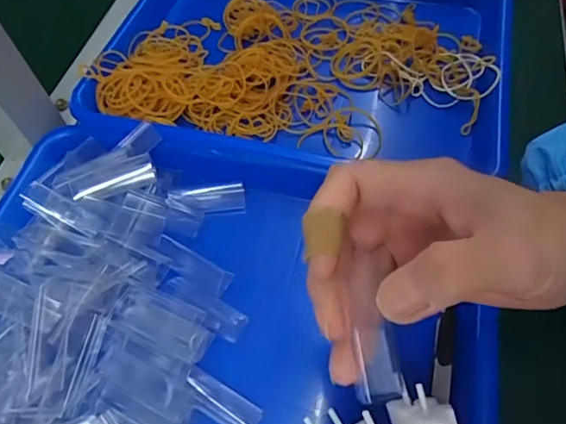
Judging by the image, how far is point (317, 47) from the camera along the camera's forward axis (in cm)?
41.7

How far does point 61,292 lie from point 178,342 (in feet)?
0.25

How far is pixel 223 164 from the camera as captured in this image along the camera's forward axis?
0.35 metres

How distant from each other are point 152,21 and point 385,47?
0.916 feet

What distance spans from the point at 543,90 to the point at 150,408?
728 mm

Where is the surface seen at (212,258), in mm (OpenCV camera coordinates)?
(-48, 31, 332)

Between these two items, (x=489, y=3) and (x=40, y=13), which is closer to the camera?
(x=489, y=3)

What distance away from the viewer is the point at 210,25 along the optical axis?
17.39 inches

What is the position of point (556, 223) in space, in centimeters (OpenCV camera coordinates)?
(11.0, 0.4, 19.4)

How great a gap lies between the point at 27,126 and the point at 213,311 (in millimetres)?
192

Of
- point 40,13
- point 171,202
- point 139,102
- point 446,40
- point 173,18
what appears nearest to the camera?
point 171,202

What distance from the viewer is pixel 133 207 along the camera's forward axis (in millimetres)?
322

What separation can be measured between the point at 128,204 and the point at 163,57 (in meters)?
0.16

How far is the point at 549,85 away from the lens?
0.73m

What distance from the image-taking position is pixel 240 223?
0.35m

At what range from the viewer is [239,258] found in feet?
1.10

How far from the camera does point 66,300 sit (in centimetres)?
29.1

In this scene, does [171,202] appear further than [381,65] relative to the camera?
No

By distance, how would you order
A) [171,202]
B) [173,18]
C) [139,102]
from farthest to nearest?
[173,18] > [139,102] > [171,202]

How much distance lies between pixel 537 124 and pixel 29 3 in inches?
79.88

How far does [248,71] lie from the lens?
0.38 meters

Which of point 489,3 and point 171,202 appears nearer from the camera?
point 171,202

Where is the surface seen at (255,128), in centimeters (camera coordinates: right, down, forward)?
(-2.1, -6.6, 37.3)
